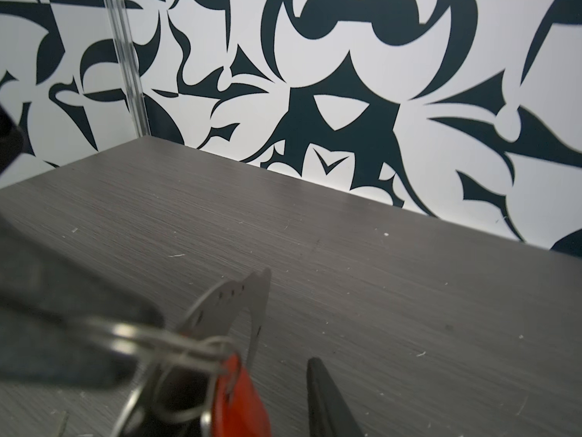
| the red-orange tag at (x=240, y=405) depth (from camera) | 7.6 cm. |
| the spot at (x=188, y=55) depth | 60.9 cm. |
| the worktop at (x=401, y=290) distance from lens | 37.2 cm. |
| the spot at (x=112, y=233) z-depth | 40.7 cm. |
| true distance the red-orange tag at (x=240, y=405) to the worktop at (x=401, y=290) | 34.3 cm. |
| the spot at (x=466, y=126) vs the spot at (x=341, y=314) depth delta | 14.7 cm. |
